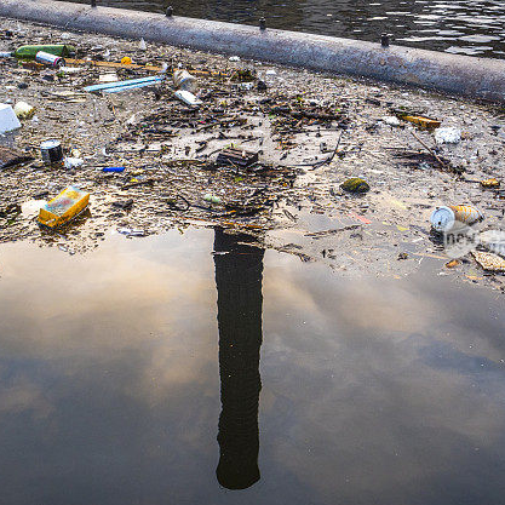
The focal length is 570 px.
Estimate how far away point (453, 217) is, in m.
4.004
